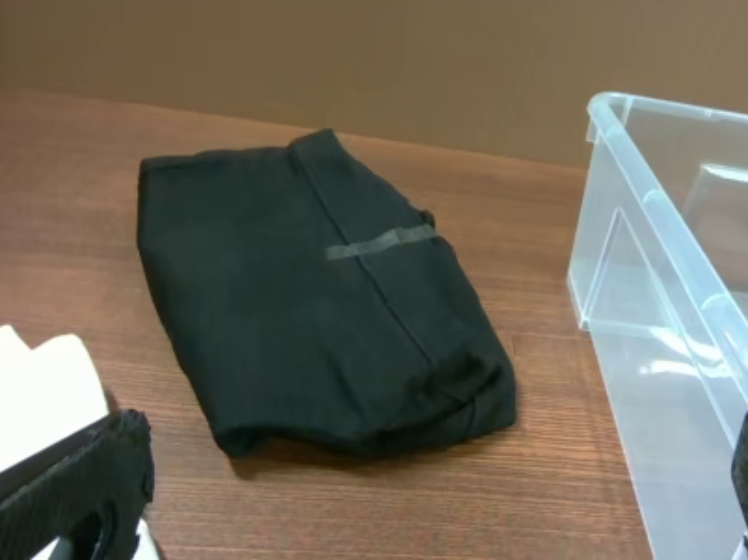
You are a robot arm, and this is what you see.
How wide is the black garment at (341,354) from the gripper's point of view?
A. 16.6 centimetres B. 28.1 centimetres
A

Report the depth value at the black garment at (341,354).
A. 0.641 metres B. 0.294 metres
B

